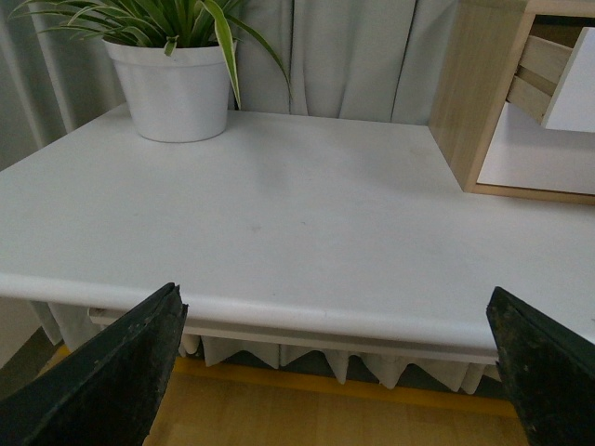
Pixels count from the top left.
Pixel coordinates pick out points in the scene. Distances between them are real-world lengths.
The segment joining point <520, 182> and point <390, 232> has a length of 19.6 cm.
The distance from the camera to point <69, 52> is 60.2 cm.
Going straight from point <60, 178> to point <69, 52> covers 28.1 cm.
